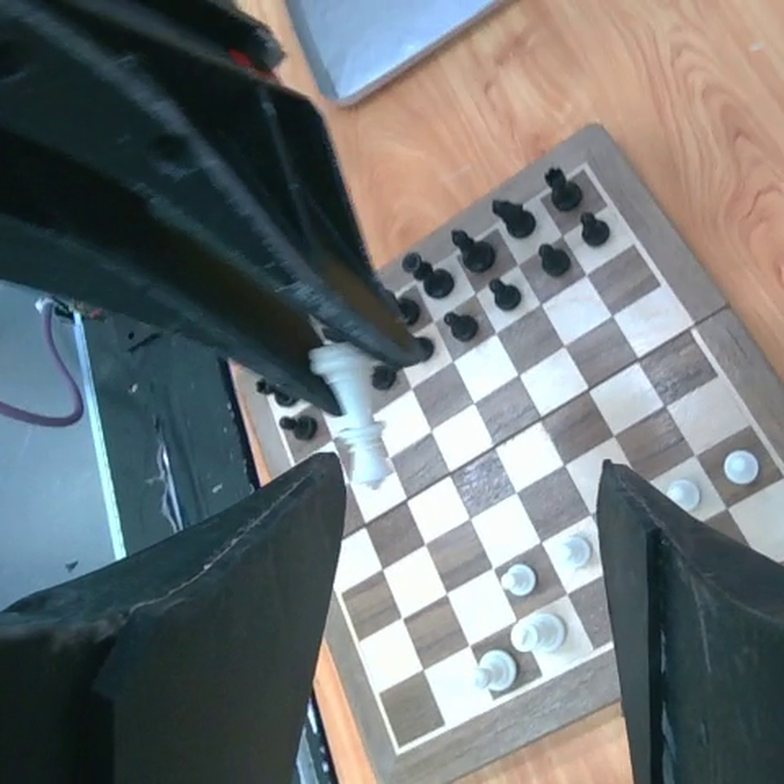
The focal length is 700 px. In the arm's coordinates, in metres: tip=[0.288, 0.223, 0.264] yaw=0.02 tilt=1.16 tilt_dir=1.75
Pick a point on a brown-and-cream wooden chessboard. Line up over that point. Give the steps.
Brown-and-cream wooden chessboard: at (616, 371)
Going straight down, the gripper lands at: (647, 531)
Gap right in the picture ≈ -0.008 m
Gap up in the picture ≈ 0.083 m
Picture right, in the arm's axes = (cos(yaw), sin(yaw)) = (cos(0.02), sin(0.02)) = (1.000, 0.020)
Picture up, in the arm's axes = (-sin(yaw), cos(yaw)) = (-0.020, 1.000)
Move = gap right × picture right + gap up × picture up = -0.008 × (1.000, 0.020) + 0.083 × (-0.020, 1.000) = (-0.010, 0.083) m
Target = tip + move = (0.288, 0.223) + (-0.010, 0.083) = (0.278, 0.306) m
Distance to move = √((-0.010)² + 0.083²) = 0.084 m
Lined up before the move (within 0.02 m)? 0.084 ≥ 0.02, so no
